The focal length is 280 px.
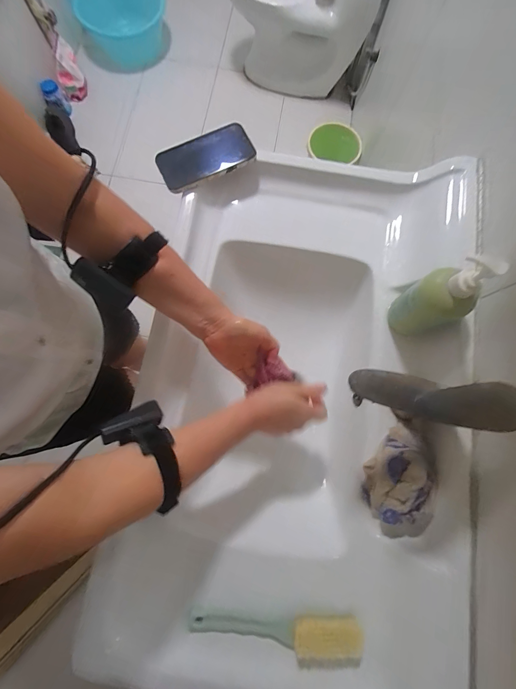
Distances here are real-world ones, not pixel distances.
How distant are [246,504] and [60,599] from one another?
1.851 feet

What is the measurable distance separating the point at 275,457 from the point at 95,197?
47.9cm

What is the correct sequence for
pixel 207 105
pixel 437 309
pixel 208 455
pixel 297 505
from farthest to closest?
pixel 207 105 → pixel 297 505 → pixel 437 309 → pixel 208 455

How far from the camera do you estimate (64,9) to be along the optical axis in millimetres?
1175

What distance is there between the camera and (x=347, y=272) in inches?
19.65

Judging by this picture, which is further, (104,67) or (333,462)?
(104,67)

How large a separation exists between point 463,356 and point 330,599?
380 mm

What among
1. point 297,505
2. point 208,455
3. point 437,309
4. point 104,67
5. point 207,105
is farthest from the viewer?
point 207,105

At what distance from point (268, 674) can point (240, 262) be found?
58.8 cm

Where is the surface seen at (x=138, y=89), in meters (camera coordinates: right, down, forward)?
(-0.604, -1.290, 1.432)

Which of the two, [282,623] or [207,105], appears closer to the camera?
[282,623]

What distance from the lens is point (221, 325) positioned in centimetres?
38.5

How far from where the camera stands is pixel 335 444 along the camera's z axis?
0.513 meters

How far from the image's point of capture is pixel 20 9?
3.430ft

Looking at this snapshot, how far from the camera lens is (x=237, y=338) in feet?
1.292

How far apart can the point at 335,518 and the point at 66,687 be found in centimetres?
62.5

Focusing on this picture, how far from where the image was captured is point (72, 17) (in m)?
1.202

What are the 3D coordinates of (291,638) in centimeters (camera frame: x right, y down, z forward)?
(4.3, 37.8, 36.3)

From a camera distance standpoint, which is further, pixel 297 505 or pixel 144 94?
pixel 144 94

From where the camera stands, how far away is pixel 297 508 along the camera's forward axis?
1.504ft

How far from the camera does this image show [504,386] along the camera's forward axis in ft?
0.895

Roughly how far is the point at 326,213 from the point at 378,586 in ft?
1.904

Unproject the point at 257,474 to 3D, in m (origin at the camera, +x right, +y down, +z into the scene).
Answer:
(-0.001, 0.231, 0.504)
